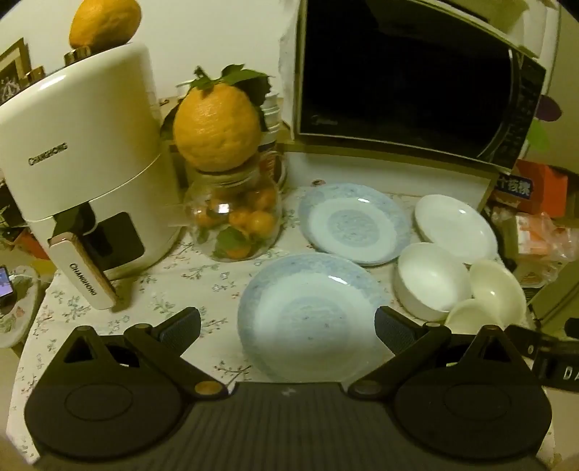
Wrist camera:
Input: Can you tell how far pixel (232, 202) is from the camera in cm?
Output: 33.3
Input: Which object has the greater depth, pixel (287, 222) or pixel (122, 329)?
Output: pixel (287, 222)
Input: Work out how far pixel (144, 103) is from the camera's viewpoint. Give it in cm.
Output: 24.4
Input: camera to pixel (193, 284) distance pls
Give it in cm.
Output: 32.9
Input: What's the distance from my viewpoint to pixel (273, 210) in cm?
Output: 36.7
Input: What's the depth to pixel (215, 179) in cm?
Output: 28.8
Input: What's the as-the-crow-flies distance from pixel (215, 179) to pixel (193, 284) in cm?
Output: 13.7
